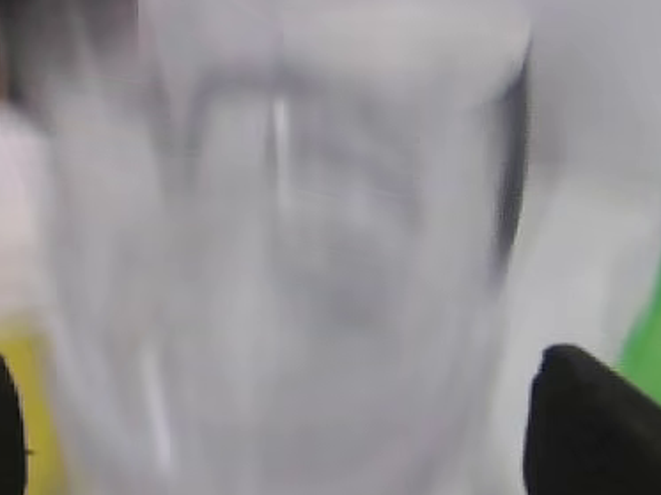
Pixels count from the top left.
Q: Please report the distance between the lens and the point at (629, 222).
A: Its depth is about 29.7 cm.
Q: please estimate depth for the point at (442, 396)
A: It's roughly 23.3 cm from the lens.
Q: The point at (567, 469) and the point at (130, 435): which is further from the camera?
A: The point at (130, 435) is further away.
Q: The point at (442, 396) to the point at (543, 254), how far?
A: Somewhere around 7.1 cm.
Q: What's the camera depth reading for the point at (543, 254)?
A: Close to 28.0 cm.
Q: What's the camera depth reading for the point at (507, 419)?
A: About 22.8 cm.
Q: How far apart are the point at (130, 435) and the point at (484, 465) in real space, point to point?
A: My estimate is 9.0 cm.
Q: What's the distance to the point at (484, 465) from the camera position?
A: Roughly 21.7 cm from the viewpoint.
